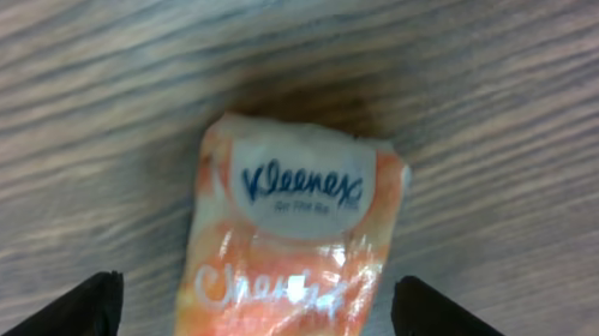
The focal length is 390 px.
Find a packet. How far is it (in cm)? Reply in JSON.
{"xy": [301, 184], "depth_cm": 9.5}
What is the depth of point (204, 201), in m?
0.099
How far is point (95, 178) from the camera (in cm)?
12.6
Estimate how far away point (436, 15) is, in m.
0.109
